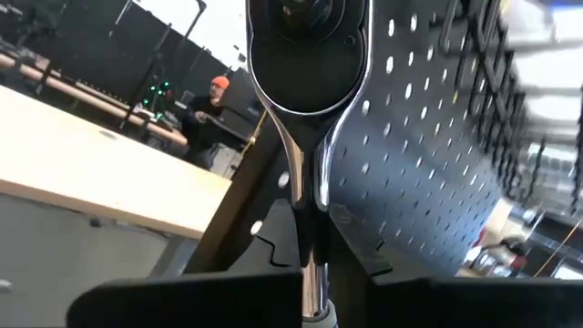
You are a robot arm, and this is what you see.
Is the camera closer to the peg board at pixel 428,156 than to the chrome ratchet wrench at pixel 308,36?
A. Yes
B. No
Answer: B. No
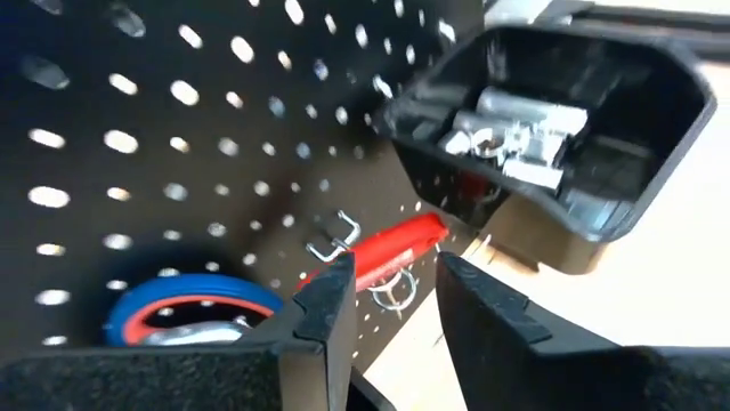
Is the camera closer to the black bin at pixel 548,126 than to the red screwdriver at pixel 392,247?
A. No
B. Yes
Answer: A. No
